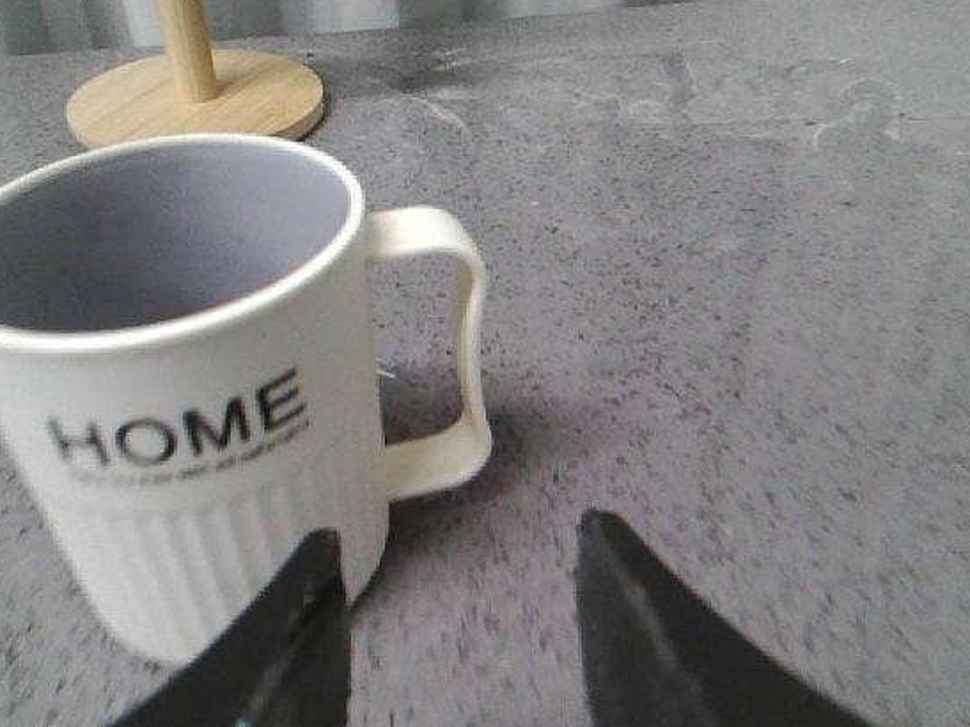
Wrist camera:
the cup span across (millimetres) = 100
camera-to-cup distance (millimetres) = 215
